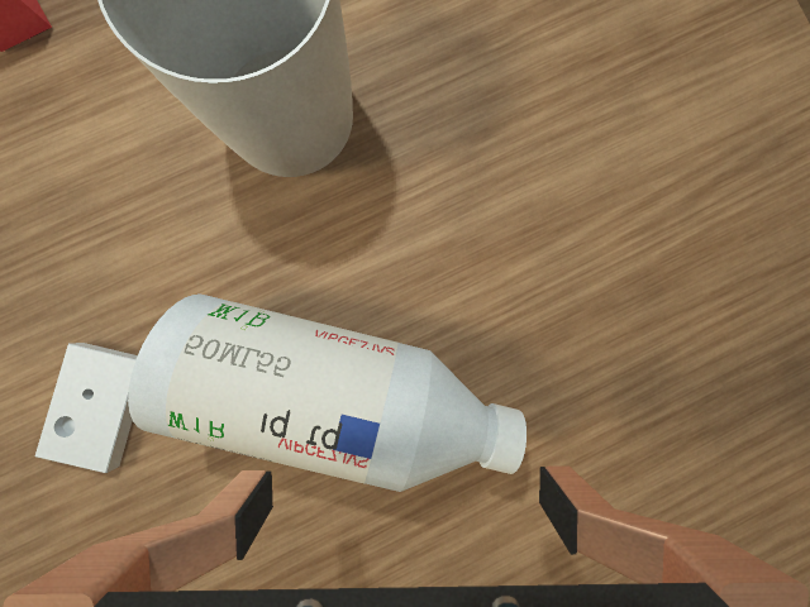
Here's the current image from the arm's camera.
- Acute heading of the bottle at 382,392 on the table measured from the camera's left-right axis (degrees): 14
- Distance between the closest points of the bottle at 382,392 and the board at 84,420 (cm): 4
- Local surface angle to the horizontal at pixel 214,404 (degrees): 9
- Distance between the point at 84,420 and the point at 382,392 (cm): 17
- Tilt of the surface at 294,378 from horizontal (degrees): 20
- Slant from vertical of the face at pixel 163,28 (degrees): 1
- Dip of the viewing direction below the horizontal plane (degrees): 87
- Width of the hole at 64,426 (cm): 1
